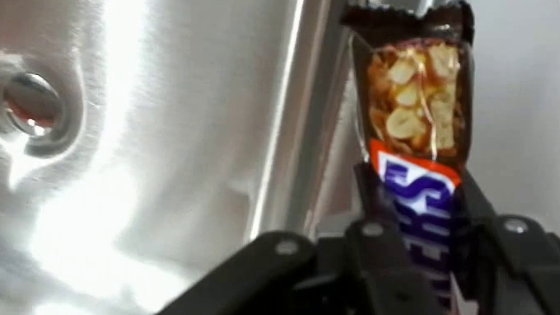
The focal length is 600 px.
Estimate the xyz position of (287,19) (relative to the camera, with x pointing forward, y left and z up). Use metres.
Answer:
(0.323, -0.004, 0.075)

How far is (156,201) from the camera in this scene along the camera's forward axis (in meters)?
0.394

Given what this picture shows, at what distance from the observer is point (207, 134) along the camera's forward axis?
1.208 ft

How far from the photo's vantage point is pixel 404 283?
0.329 feet

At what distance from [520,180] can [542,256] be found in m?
0.112

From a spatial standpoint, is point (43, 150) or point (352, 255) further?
point (43, 150)

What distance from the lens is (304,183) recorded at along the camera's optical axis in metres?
0.329

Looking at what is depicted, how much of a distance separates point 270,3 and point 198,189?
12.7 cm

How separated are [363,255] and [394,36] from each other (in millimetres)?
62

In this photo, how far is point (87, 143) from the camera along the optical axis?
39.2 cm

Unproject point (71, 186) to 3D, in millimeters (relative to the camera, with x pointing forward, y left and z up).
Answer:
(408, 139, -19)

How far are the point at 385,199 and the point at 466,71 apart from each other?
3.7 centimetres

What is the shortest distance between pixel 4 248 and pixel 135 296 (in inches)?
4.01

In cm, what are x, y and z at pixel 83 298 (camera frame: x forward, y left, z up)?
(40.6, 12.9, -9.3)

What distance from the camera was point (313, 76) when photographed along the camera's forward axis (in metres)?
0.315

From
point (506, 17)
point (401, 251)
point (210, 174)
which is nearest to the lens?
point (401, 251)

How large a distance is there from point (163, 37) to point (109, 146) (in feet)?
0.274

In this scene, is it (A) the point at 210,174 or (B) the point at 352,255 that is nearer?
(B) the point at 352,255

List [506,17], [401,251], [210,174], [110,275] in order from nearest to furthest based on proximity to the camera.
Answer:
[401,251] < [506,17] < [210,174] < [110,275]

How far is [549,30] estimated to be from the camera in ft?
0.644

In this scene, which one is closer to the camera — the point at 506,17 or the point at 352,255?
the point at 352,255

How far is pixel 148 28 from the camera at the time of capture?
352 millimetres

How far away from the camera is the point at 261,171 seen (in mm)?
359
